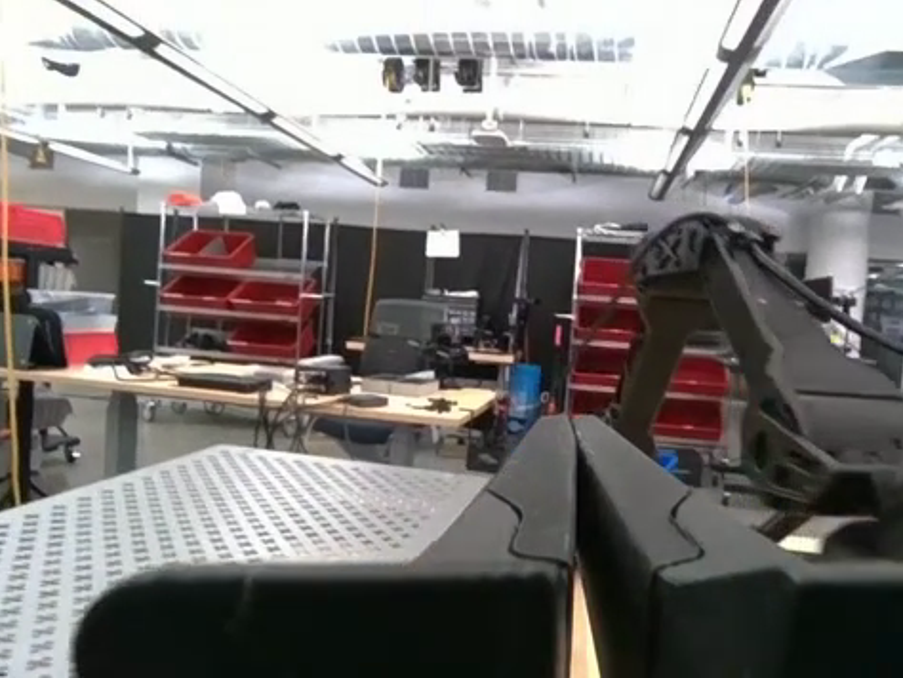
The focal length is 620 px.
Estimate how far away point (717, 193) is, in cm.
488.9
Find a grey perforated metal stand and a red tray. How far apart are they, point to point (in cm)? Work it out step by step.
Grey perforated metal stand: pixel (4, 576), depth ~ 25.8 cm
Red tray: pixel (181, 252), depth ~ 464.4 cm
Gap across the image ~ 243.8 cm
Depth gap = 464.4 - 25.8 = 438.6 cm
Distance = sqrt(gap across the image**2 + depth gap**2) = sqrt(243.8**2 + 438.6**2) = 501.8 cm
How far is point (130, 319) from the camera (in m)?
4.68
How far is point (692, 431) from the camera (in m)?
4.31
